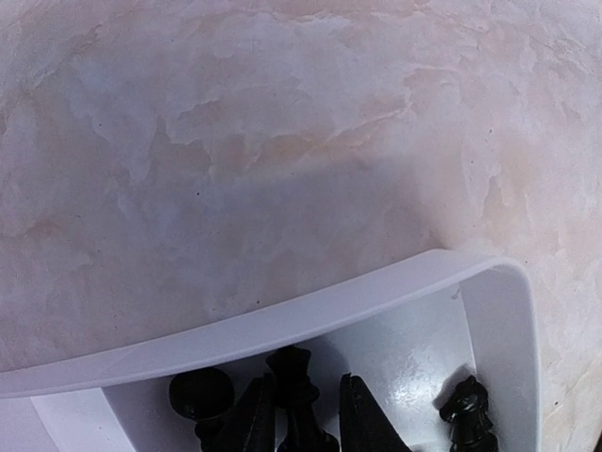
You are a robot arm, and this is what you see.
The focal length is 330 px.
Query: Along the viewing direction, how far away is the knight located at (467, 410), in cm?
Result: Approx. 9 cm.
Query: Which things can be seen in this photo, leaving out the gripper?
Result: A tray, chess pieces and a marbled surface.
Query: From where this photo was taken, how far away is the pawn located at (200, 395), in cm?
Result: Approx. 9 cm.
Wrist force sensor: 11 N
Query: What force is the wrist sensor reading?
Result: The wrist force sensor reads 11 N.
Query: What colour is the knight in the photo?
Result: The knight is black.
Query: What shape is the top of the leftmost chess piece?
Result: Rounded, like a ball.
